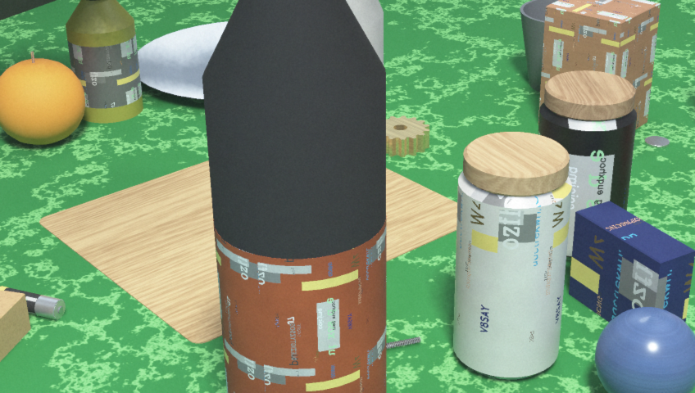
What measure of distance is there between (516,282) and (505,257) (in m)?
0.018

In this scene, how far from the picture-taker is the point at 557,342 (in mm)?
723

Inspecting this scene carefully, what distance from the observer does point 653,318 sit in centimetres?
66.8

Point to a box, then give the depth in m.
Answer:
[627, 264], 0.742 m

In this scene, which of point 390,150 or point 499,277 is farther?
point 390,150

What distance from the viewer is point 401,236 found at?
0.884 metres

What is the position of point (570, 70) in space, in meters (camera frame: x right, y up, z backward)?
(0.198, 0.112, -1.021)

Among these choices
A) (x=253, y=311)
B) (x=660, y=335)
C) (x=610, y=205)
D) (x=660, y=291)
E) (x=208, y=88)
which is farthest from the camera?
(x=610, y=205)

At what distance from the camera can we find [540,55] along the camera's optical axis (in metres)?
1.115

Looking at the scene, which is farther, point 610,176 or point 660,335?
point 610,176

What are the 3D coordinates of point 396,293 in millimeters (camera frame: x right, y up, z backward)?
(34, -68, -812)

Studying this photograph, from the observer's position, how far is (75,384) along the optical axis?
2.372 ft

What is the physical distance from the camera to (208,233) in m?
0.892

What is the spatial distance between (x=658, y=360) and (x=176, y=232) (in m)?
0.397

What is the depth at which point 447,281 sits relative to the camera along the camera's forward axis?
825 mm

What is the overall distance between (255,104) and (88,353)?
0.999 ft

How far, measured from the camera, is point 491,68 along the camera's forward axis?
3.937 feet

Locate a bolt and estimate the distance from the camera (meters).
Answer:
(403,342), 0.751 meters

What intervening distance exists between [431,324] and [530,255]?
4.96 inches
